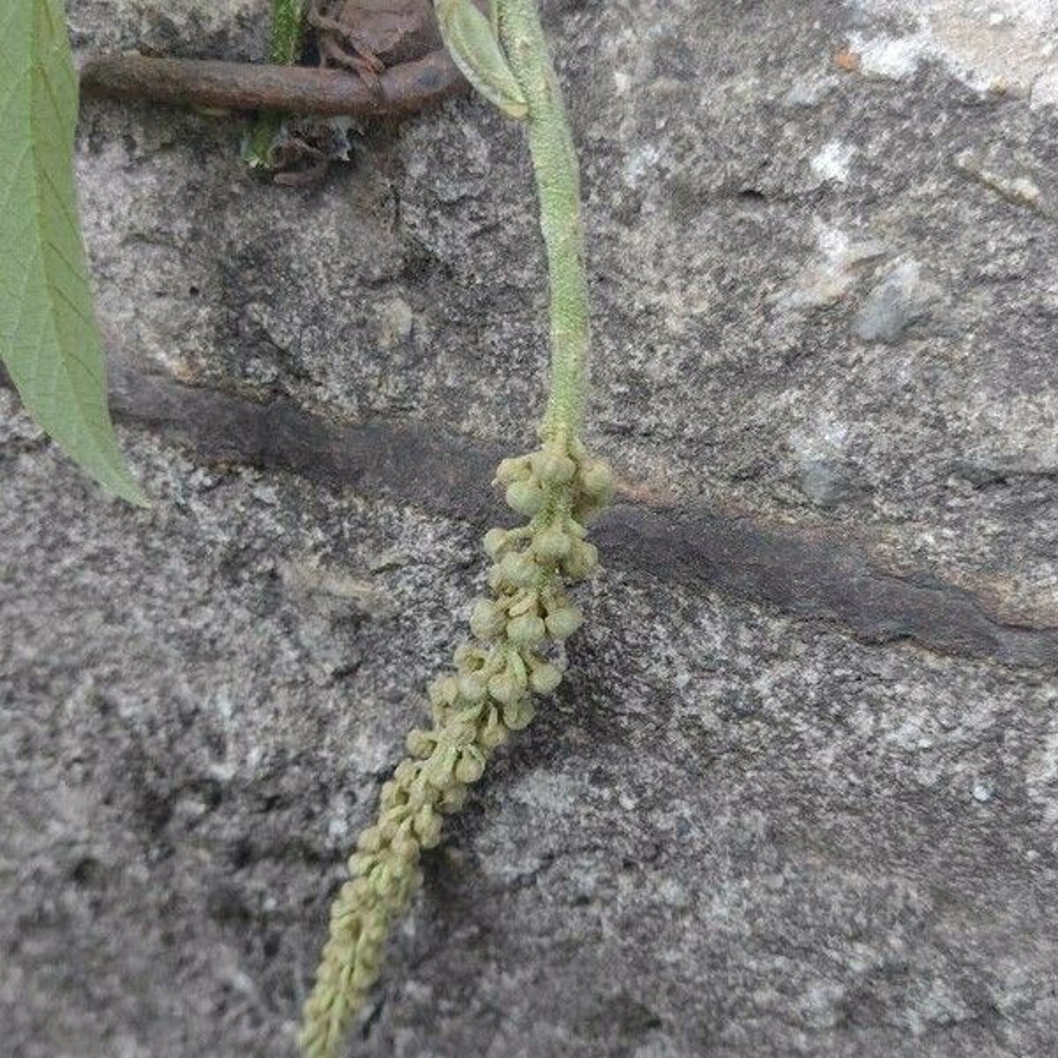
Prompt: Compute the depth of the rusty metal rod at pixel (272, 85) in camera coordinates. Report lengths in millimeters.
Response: The camera is 361 millimeters from the rusty metal rod at pixel (272, 85).

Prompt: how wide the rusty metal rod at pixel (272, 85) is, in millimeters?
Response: About 8 millimeters across.

